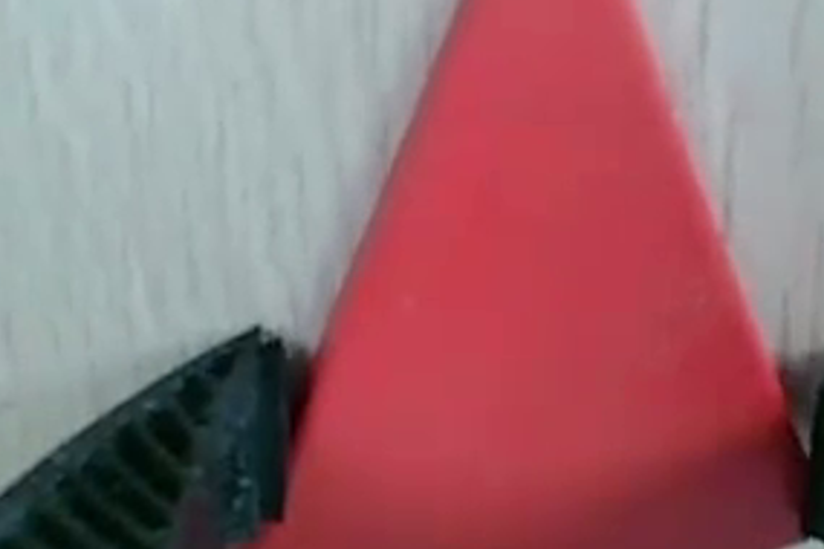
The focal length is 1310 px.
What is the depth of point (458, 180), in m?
0.110
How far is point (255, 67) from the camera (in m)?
0.108
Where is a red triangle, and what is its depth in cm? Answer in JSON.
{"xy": [544, 437], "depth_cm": 11.8}
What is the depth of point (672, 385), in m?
0.116
